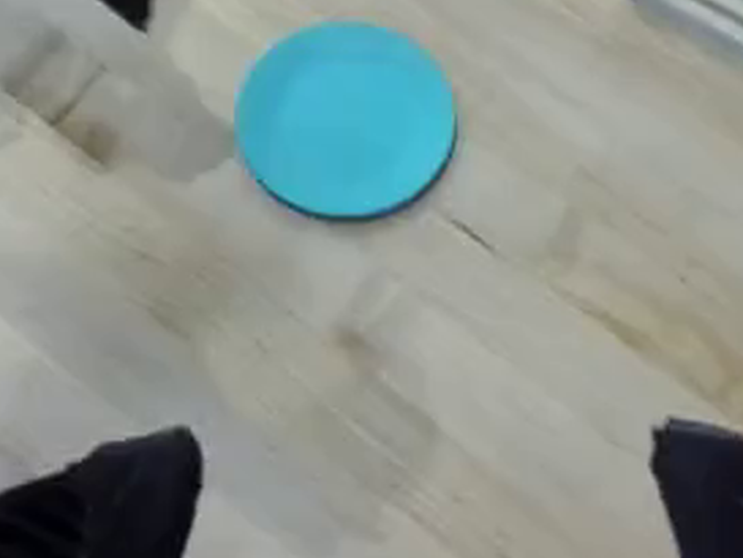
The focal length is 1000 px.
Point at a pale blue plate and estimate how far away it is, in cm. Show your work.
Pixel: (344, 123)
Edge pixels: (238, 121), (455, 121)
Apparent span = 455 − 238 = 217 px
True span ≈ 11.4 cm
Distance = focal length × true span ÷ apparent span = 1000 × 11.4 ÷ 217 = 52.5 cm
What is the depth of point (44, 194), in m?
0.51
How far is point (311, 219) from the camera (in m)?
0.51
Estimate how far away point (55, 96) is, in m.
0.53
